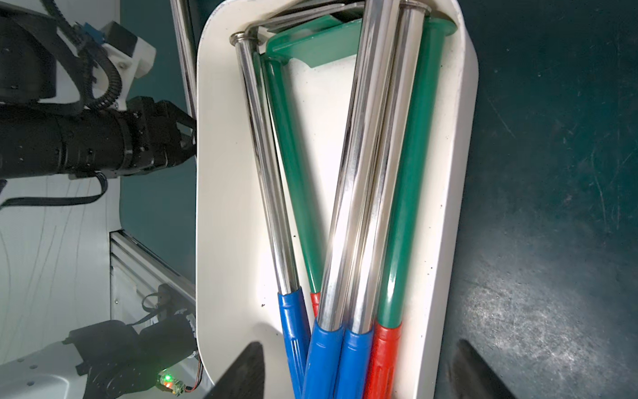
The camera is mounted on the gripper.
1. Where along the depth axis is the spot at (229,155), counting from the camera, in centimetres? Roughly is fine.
34
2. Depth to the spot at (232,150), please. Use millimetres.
342
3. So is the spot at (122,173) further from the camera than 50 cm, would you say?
No.
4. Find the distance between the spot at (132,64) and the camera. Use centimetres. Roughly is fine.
31
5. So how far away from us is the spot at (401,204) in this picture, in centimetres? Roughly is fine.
24
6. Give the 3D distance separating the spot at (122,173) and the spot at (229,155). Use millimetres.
102
